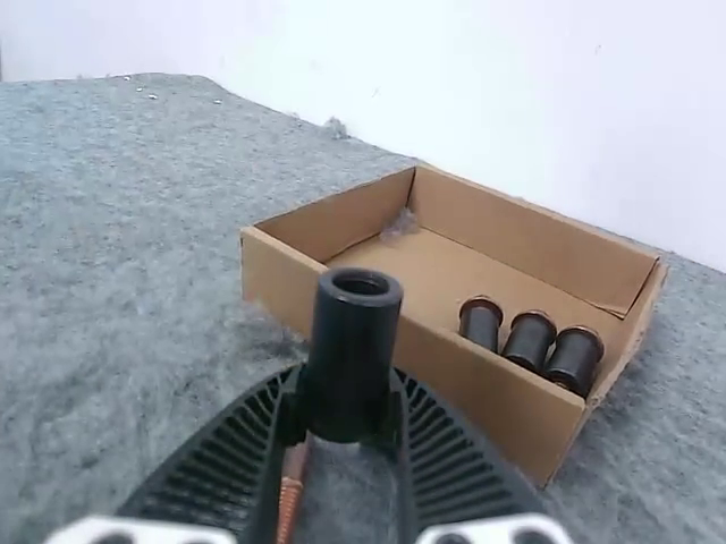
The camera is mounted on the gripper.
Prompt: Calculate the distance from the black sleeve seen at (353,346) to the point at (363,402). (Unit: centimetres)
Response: 1.3 cm

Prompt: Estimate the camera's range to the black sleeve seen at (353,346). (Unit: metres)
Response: 0.099 m

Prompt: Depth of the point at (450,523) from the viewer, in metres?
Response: 0.076 m

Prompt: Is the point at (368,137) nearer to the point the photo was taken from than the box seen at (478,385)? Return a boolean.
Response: false

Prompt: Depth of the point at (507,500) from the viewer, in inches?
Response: 3.1 in

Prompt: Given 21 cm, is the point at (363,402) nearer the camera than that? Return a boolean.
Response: true

